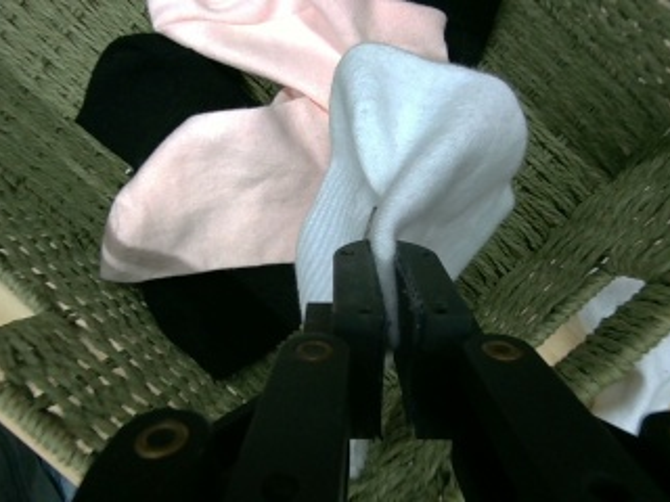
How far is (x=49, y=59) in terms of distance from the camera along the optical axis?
24.3cm

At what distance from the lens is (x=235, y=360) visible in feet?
0.80

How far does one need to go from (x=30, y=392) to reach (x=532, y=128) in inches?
9.45

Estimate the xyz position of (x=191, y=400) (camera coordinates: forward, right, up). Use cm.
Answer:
(21.2, -6.7, -7.0)

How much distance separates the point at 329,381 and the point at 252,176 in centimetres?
16.3

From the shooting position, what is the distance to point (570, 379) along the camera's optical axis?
132 millimetres

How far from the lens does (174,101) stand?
0.22 m

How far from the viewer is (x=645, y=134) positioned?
0.721 ft

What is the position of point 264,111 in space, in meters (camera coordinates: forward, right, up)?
(0.202, -0.031, 0.062)

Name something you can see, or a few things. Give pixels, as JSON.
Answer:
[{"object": "white sock", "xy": [421, 157]}]

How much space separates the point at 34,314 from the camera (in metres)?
0.19

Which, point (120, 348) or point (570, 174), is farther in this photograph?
point (570, 174)

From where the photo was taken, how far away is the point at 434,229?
149 mm

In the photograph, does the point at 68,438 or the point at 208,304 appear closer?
the point at 68,438

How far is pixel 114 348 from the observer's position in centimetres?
20.1

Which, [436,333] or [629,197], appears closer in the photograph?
[436,333]

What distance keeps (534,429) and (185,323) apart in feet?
0.69

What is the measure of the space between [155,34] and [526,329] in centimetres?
22.0
